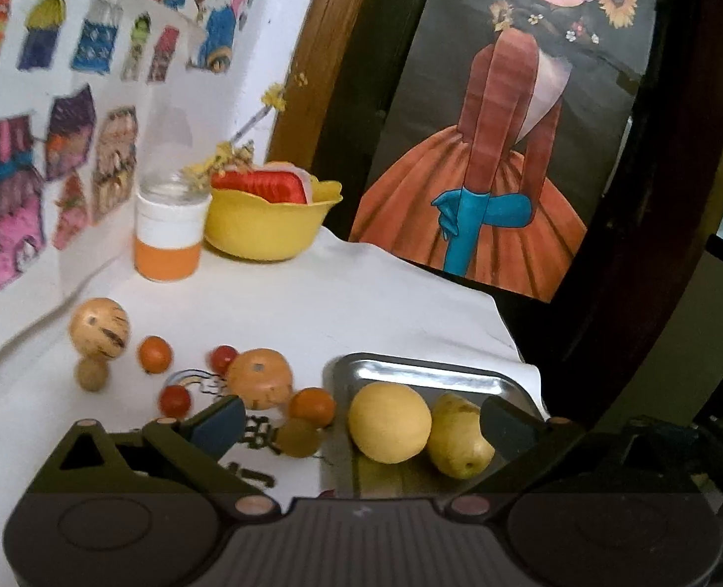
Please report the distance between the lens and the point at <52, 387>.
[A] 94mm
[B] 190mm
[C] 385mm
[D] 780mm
[B]
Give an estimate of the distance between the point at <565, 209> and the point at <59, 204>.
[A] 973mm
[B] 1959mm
[A]
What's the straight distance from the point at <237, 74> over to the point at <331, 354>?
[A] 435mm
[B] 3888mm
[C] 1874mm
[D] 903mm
[A]
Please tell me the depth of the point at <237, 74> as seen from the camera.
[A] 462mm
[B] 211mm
[A]
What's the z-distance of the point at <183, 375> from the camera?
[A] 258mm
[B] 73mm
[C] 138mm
[A]
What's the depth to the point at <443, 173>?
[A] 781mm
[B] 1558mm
[A]
